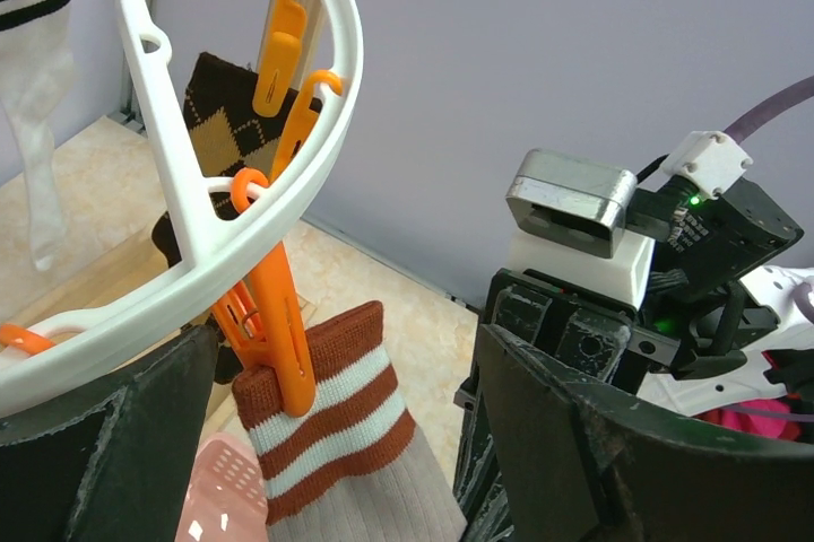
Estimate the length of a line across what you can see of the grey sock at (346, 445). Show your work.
Physical span ≈ 6.0 cm
Opposite edges: (264, 477), (414, 420)
Span in pixels = sqrt((414 - 264)^2 + (477 - 420)^2) = 160 px
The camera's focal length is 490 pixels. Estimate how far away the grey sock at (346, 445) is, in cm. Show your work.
Distance from the camera = focal length * physical span / span in pixels = 490 * 6.0 / 160 = 18.4 cm
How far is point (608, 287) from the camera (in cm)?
20.5
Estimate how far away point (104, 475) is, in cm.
8.0
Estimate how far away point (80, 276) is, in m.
0.55
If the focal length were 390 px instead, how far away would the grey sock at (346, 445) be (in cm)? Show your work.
Distance from the camera = focal length * physical span / span in pixels = 390 * 6.0 / 160 = 14.6 cm
